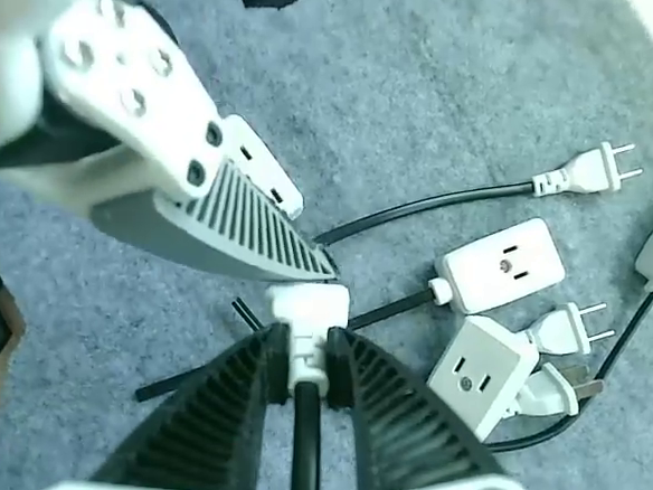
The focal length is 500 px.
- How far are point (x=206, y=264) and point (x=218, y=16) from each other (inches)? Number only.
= 6.4
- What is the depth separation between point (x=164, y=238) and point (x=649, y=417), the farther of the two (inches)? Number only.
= 4.7
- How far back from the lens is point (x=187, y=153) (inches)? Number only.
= 4.0
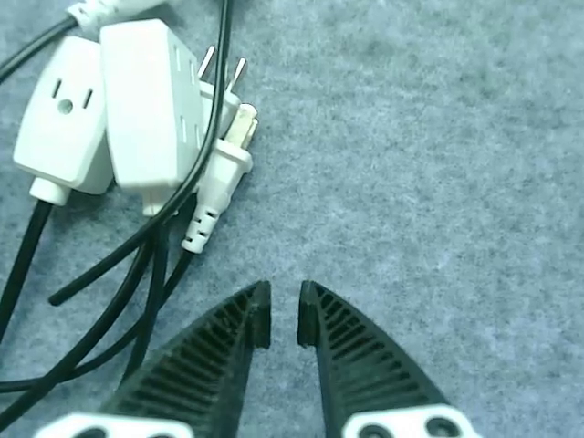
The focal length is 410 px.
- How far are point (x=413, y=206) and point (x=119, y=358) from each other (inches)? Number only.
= 4.8
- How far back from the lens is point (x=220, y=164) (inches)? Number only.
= 5.7
